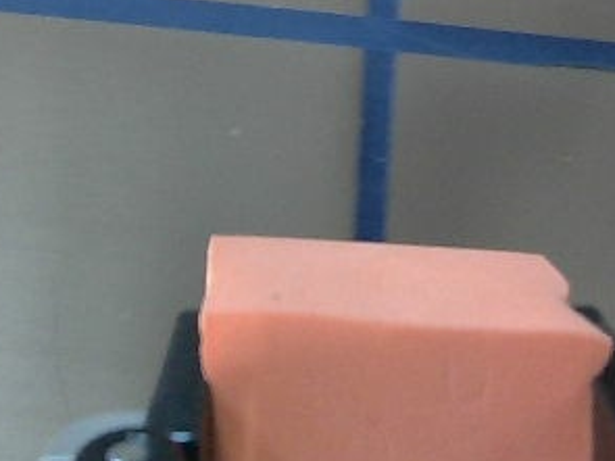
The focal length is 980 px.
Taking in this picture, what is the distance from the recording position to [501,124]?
0.301 m

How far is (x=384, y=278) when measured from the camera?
16.0cm

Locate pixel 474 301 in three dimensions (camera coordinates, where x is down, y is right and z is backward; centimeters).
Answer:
(1.1, 2.6, -15.1)

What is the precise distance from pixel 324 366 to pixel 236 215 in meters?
0.172

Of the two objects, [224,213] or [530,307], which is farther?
[224,213]

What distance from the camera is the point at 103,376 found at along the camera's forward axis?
312 millimetres

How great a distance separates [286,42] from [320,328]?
177 millimetres

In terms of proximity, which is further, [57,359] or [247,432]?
[57,359]

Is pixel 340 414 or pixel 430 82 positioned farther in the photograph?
pixel 430 82

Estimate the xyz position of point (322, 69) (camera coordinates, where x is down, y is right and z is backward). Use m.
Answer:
(-0.050, 0.005, -0.299)

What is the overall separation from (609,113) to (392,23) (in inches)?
2.89

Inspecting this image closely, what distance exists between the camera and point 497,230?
0.306 m

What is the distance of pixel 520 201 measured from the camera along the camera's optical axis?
0.305m

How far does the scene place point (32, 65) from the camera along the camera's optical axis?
29.9 cm

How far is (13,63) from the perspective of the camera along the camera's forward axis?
29.9 centimetres

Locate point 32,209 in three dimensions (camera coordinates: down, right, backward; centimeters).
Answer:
(-0.7, -8.5, -30.5)

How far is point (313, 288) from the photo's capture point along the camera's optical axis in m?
0.150

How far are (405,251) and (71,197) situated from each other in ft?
0.503

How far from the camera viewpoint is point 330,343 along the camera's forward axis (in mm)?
136

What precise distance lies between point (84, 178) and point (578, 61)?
0.158 m

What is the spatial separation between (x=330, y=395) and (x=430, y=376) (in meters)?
0.014
